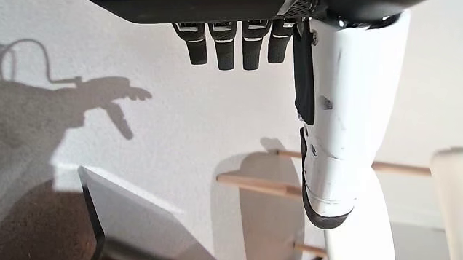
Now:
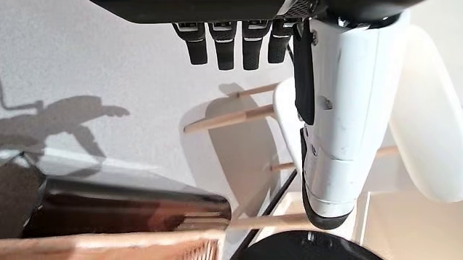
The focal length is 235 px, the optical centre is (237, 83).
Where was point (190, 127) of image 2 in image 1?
[223, 177]
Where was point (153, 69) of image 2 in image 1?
[205, 110]
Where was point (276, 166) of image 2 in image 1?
[299, 244]
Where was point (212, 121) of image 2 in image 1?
[246, 180]
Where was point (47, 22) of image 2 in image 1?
[133, 54]
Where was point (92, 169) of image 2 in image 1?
[128, 197]
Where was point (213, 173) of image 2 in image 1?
[233, 233]
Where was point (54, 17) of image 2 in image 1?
[139, 50]
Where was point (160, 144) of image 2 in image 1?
[191, 187]
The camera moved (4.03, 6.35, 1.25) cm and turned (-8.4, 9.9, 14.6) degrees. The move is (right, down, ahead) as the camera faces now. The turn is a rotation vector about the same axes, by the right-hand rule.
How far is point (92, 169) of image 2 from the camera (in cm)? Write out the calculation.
Same point in image 1: (128, 197)
Lens distortion: small
Corrected for the turn = (128, 197) rotated by (8.4, -9.9, -14.6) degrees = (114, 194)
Shift in y = 194 - 169 = 25 px
Pixels from centre = 194 - 83 = 111 px
Depth = (focal length * move down - pixels from centre * move ahead) / shift = (235 * 6.35 - 111 * 1.25) / 25 = (1492.25 - 138.75) / 25 = 1353.5 / 25 = 54.1 cm
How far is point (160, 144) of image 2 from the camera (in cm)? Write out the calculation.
Same point in image 1: (191, 187)
Lens distortion: small
Corrected for the turn = (191, 187) rotated by (8.4, -9.9, -14.6) degrees = (175, 164)
Shift in y = 164 - 144 = 20 px
Pixels from centre = 164 - 83 = 81 px
Depth = (focal length * move down - pixels from centre * move ahead) / shift = (235 * 6.35 - 81 * 1.25) / 20 = (1492.25 - 101.25) / 20 = 1391 / 20 = 69.5 cm
